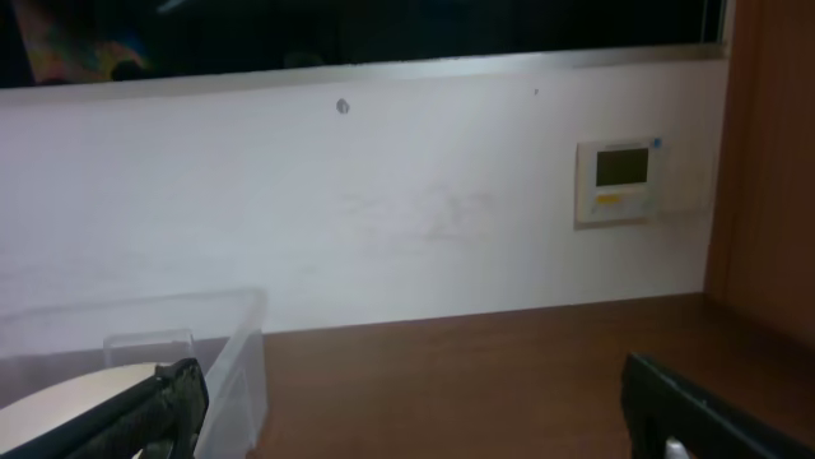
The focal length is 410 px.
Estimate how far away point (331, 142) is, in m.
0.581
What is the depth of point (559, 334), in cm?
58.5
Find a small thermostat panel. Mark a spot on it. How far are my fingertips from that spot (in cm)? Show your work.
Where the fingertips would meet: pixel (402, 379), depth: about 9.5 cm
Small thermostat panel: pixel (622, 182), depth: about 61.5 cm
Ahead = object depth - fingertip depth = 61.5 - 9.5 = 52.0 cm
Right of the fingertips: about 32.7 cm
Down from the fingertips: about -10.2 cm
Straight-line distance = sqrt(ahead^2 + right^2 + down^2) = sqrt(52.0^2 + 32.7^2 + (-10.2)^2) = 62.3 cm
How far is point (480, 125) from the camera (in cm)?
58.7
